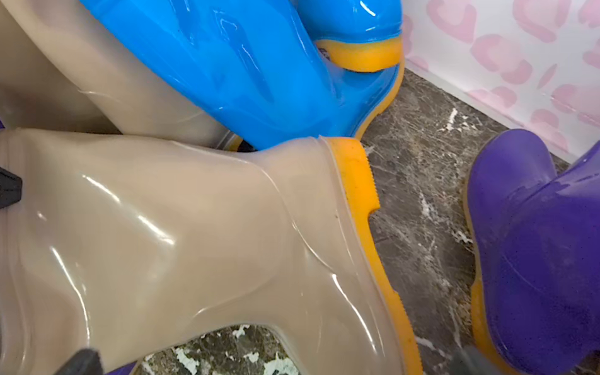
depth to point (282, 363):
37 cm
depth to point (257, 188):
30 cm
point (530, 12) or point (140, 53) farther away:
Point (530, 12)
